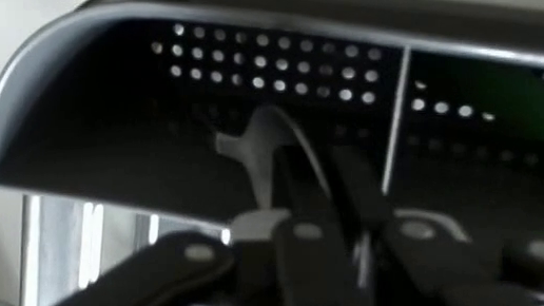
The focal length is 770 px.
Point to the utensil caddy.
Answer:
(19, 87)

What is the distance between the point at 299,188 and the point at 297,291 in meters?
0.044

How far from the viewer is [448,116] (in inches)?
11.56

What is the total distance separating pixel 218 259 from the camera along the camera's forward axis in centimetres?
12.0

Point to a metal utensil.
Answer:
(263, 152)

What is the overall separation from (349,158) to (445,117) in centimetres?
13.8

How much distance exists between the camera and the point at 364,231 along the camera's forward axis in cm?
13.9

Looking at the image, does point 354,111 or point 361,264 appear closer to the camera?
point 361,264

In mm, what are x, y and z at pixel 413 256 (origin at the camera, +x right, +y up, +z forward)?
(22, -16, 125)

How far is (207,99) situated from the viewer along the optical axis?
305 millimetres

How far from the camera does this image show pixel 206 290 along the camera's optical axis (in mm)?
115

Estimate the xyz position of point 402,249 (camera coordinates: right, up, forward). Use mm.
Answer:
(20, -15, 127)

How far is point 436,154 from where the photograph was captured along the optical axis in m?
0.294

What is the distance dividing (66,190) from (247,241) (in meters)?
0.091

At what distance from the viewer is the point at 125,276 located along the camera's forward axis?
0.113 m

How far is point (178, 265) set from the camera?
11.7 cm

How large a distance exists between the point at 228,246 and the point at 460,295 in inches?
1.42

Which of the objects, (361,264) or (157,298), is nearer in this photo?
(157,298)
